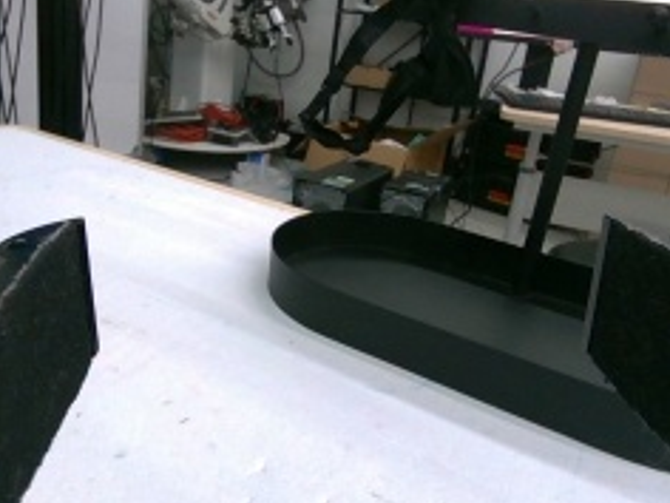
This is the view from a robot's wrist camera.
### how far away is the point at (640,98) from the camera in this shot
About 91.1 in

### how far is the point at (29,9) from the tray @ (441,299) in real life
About 68.5 in

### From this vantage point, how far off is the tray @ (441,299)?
About 16.3 in

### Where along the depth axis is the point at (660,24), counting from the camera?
About 13.4 in

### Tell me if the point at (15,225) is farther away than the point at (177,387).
Yes

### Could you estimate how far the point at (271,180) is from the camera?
About 112.3 in

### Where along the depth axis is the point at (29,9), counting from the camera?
About 66.0 in

